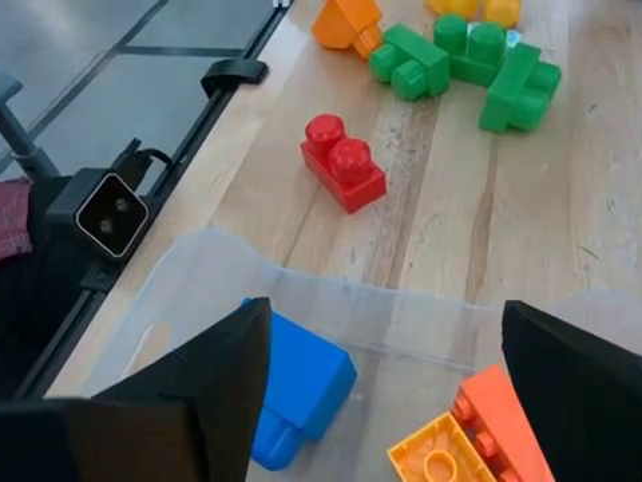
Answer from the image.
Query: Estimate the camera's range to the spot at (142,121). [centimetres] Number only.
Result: 181.9
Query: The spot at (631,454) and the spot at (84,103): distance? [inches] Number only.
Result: 90.6
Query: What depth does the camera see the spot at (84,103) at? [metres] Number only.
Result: 1.981
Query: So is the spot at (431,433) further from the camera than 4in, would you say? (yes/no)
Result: yes
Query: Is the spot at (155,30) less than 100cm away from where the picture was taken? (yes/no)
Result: no
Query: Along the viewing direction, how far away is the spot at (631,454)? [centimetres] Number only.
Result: 6.1
